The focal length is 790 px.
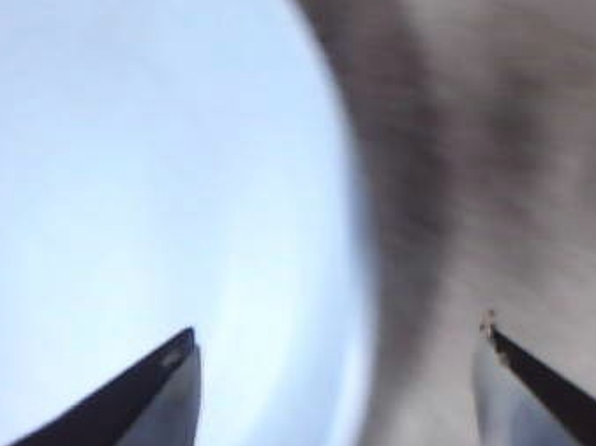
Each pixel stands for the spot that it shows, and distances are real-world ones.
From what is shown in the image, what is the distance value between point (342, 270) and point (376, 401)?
3.1 centimetres

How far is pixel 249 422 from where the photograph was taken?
0.640 ft

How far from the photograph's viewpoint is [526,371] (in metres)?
0.11

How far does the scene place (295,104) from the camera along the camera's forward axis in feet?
0.59

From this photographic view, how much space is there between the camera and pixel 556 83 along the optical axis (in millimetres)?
158

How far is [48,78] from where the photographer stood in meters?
0.21

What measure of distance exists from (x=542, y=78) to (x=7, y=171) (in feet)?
0.46

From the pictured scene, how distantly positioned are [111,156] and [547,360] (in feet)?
0.38

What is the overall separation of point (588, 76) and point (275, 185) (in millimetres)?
73

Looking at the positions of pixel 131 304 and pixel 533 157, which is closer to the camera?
pixel 533 157

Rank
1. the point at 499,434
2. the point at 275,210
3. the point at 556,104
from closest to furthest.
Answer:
1. the point at 499,434
2. the point at 556,104
3. the point at 275,210

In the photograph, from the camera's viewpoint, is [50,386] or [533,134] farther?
[50,386]

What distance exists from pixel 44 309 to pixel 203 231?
0.175ft

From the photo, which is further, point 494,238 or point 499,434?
point 494,238

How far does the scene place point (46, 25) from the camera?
0.21 meters

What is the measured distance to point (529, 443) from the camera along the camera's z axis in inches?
4.16

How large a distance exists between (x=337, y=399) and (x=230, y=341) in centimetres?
3.3

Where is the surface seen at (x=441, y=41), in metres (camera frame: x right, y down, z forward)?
(0.031, -0.039, 0.167)

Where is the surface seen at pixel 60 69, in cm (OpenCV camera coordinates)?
(-6.1, -4.0, 20.8)

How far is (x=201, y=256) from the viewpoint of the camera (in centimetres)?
19.7

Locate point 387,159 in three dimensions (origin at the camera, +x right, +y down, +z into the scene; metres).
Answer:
(0.020, -0.014, 0.175)

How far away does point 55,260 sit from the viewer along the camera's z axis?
214 millimetres

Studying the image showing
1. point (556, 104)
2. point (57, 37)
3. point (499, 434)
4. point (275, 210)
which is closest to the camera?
point (499, 434)
